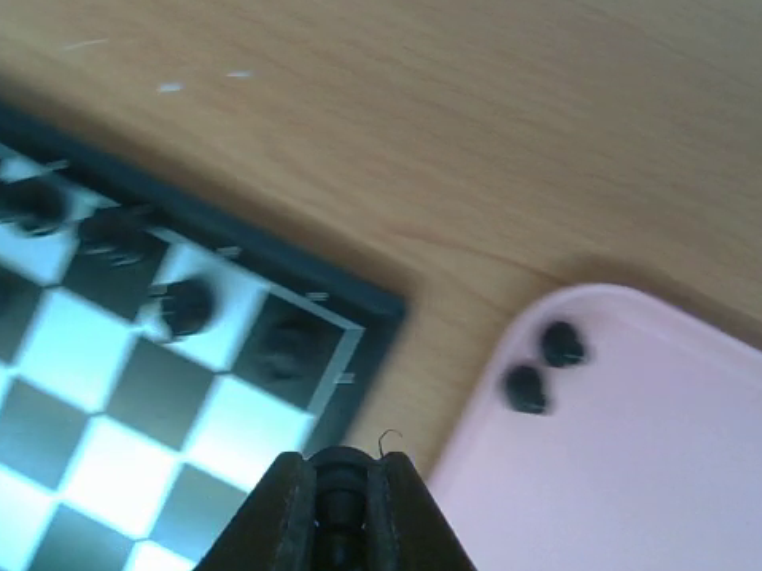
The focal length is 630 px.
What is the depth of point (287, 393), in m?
0.201
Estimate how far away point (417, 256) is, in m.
0.214
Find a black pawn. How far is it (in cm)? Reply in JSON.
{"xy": [524, 385], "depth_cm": 20.4}
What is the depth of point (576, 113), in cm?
21.0
